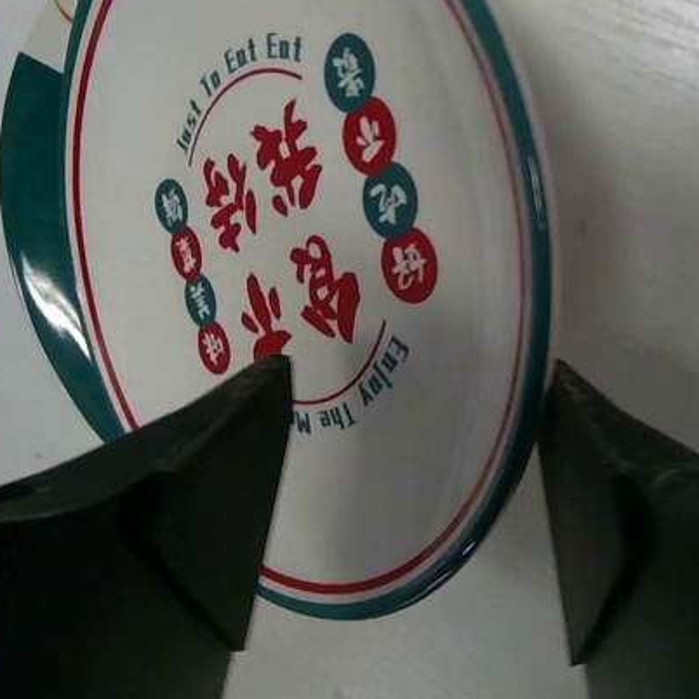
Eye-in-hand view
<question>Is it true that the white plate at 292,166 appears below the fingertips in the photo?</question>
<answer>No.</answer>
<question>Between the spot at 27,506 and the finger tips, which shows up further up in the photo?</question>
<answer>In the photo, the finger tips appear further up.</answer>
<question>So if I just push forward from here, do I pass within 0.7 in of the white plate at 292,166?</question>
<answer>No</answer>
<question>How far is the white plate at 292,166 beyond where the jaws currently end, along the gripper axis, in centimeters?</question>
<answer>4.3 cm in the pointing direction.</answer>
